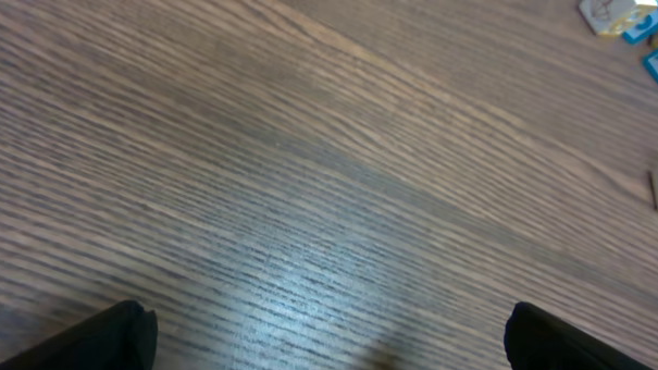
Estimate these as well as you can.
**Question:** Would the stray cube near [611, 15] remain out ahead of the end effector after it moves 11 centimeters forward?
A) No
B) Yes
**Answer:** B) Yes

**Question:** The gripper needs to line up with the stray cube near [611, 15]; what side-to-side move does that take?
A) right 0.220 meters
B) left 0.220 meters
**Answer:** A) right 0.220 meters

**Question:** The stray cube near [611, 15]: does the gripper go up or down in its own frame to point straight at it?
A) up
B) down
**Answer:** A) up

